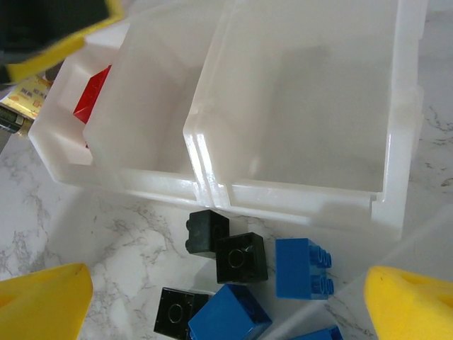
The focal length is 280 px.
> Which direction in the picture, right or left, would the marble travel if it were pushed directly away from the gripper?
Left.
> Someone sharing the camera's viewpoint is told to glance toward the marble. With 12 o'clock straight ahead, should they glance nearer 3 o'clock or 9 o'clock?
9 o'clock.
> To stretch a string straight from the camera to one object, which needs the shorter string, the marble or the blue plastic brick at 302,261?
The blue plastic brick.
